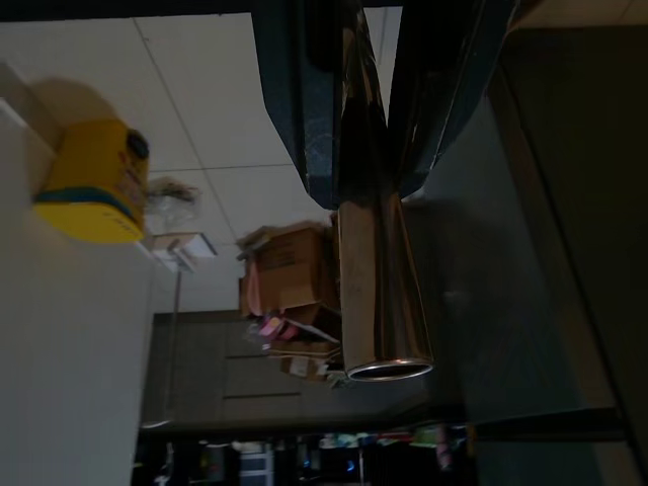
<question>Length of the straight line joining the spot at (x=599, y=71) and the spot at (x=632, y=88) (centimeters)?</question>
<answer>7.2 cm or so.</answer>
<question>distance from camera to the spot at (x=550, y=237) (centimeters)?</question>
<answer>Approximately 69.0 cm.</answer>
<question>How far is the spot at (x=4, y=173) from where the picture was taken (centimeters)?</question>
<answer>Around 91.1 cm.</answer>
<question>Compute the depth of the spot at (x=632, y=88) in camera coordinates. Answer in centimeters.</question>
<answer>82.5 cm or so.</answer>
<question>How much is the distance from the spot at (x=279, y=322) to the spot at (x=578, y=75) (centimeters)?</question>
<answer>123.4 cm</answer>
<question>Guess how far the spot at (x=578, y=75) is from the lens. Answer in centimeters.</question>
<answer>About 84.2 cm.</answer>
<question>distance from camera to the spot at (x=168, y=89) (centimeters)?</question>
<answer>Depth: 102.5 cm.</answer>
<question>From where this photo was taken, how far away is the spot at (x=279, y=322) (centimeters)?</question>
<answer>Looks like 159.8 cm.</answer>
